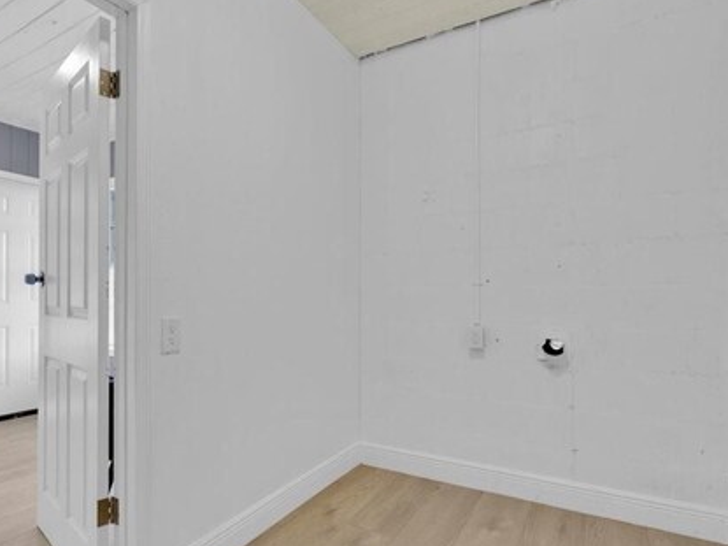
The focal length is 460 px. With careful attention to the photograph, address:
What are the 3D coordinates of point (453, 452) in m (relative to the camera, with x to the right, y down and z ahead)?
(0.48, 0.99, 2.50)

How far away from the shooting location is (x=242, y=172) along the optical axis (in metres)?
1.93

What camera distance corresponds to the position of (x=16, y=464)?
2690mm

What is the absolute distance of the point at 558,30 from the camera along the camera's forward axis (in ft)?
7.71

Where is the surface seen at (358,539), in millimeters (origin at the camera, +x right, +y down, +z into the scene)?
(-27, 1140, 1900)

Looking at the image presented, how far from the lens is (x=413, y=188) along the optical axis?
2674 mm

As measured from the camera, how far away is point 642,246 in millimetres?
2136

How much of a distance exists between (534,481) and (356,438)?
1000 millimetres

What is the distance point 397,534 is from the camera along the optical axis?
1.95 m

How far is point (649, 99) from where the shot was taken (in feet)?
7.07

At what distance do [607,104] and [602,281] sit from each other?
0.82 m

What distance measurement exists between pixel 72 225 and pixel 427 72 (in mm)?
1986

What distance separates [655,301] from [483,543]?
130 centimetres

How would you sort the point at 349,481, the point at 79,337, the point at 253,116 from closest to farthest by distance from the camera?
the point at 79,337
the point at 253,116
the point at 349,481

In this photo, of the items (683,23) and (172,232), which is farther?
(683,23)

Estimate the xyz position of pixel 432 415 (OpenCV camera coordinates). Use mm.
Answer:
(378, 806, 2568)

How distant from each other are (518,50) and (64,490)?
2854mm

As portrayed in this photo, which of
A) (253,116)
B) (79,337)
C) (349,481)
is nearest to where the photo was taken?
(79,337)

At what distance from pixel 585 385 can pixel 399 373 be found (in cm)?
97

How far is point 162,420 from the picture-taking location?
151cm

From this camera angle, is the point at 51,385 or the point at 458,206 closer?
the point at 51,385

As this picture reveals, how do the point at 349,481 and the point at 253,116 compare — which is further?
the point at 349,481

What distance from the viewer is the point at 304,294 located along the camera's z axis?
2318 mm
